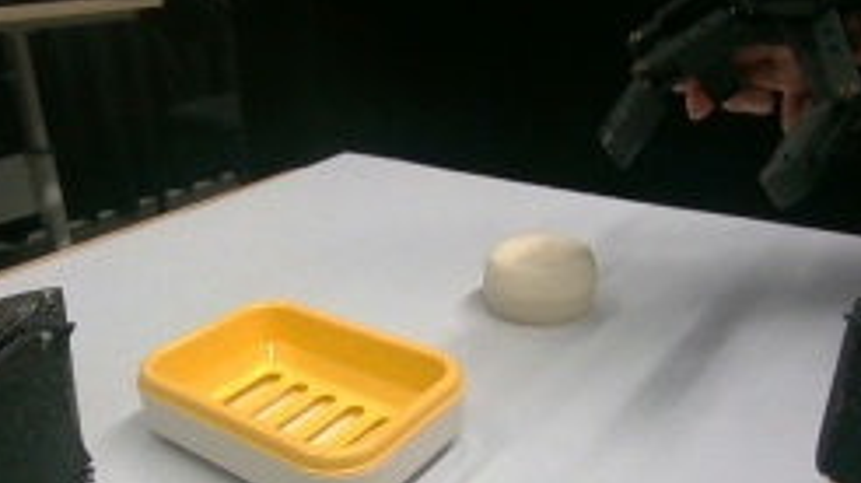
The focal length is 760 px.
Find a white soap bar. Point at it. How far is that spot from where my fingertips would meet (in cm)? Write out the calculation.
Where the fingertips would meet: pixel (442, 344), depth ~ 11.4 cm
White soap bar: pixel (540, 267), depth ~ 43.2 cm
Forward = object depth - fingertip depth = 43.2 - 11.4 = 31.8 cm
Right of the fingertips ~ 8.3 cm
Down from the fingertips ~ -2.3 cm
Total distance = sqrt(forward**2 + right**2 + down**2) = sqrt(31.8**2 + 8.3**2 + (-2.3)**2) = 32.9 cm
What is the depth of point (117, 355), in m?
0.427
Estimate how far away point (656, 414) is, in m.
0.357
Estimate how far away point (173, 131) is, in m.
2.333
